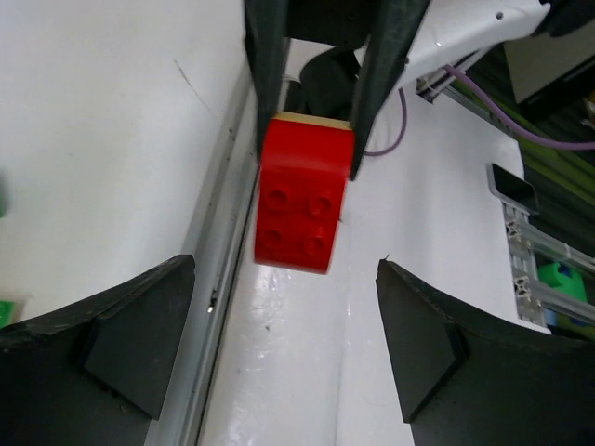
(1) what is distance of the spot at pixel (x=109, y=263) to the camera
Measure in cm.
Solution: Close to 35.3 centimetres.
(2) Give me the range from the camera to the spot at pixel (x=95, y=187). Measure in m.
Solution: Its depth is about 0.372 metres.
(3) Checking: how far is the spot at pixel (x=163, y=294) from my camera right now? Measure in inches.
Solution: 4.6 inches.
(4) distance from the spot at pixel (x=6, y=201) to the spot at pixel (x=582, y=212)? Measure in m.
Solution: Estimated: 3.834 metres.
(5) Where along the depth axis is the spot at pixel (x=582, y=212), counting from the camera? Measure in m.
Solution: I'd estimate 3.065 metres.
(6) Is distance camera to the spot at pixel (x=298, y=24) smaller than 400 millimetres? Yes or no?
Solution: yes
